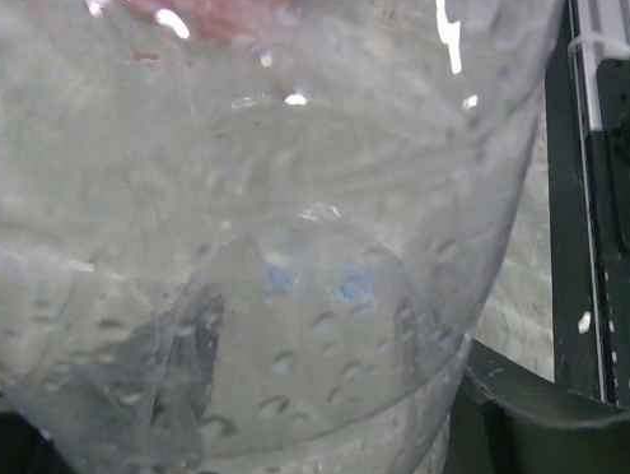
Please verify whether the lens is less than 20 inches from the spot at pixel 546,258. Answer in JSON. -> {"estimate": true}
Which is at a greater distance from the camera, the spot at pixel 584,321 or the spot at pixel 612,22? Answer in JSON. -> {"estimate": "spot at pixel 612,22"}
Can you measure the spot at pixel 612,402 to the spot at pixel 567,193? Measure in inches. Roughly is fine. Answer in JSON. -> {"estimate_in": 6}
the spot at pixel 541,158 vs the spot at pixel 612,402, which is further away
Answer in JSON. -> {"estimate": "spot at pixel 541,158"}
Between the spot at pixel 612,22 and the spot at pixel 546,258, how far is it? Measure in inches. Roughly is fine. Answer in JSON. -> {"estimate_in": 11}
